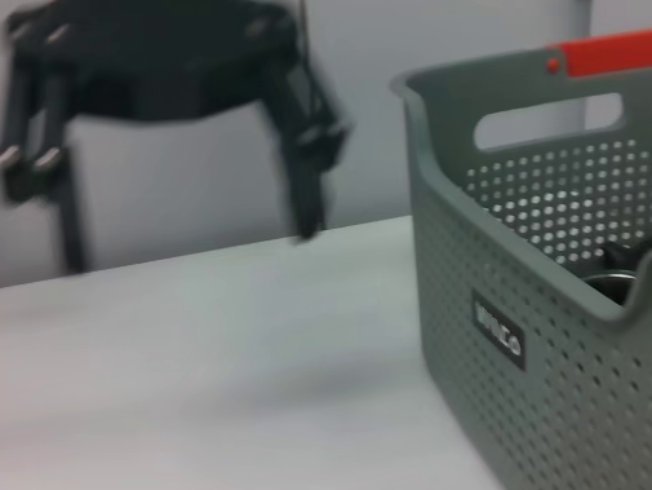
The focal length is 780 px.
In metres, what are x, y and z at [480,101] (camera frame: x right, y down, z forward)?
(0.102, -0.094, 0.513)

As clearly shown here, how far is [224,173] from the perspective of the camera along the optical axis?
73.3cm

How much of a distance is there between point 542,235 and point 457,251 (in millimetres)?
180

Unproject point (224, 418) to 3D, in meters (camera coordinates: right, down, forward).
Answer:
(-0.065, 0.110, 0.498)

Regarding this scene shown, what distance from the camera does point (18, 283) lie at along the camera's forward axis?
0.74 meters

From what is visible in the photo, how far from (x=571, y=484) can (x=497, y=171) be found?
25.4 centimetres

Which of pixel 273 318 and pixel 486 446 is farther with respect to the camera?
pixel 273 318

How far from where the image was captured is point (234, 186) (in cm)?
74.0

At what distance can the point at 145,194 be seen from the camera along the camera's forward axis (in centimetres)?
72.6

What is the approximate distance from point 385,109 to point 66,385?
37.8 centimetres

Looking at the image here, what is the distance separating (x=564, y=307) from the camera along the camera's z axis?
0.996 feet

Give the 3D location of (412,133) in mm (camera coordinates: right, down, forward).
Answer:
(47, -61, 425)

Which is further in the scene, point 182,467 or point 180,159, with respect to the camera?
point 180,159

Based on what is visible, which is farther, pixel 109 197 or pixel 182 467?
pixel 109 197

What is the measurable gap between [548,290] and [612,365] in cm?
4.3

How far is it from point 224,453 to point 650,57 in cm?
38.0

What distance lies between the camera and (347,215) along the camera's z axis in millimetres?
776

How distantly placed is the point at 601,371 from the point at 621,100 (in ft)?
1.00

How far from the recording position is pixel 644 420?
0.894 ft

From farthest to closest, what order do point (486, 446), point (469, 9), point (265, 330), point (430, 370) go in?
1. point (469, 9)
2. point (265, 330)
3. point (430, 370)
4. point (486, 446)

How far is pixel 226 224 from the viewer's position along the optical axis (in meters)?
0.75

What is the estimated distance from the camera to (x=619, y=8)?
695mm

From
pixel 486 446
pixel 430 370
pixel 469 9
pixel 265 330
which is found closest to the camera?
pixel 486 446
